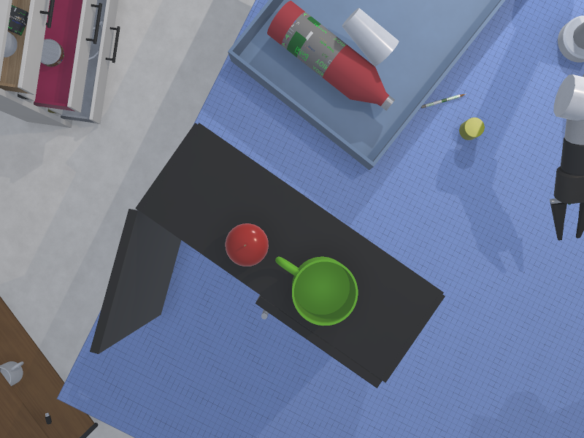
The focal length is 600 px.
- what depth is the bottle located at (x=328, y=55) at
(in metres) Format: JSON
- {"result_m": 1.27}
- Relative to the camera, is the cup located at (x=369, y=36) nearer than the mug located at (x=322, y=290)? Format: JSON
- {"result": false}
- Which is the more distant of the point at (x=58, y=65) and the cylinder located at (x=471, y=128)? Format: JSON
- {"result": "point at (x=58, y=65)"}
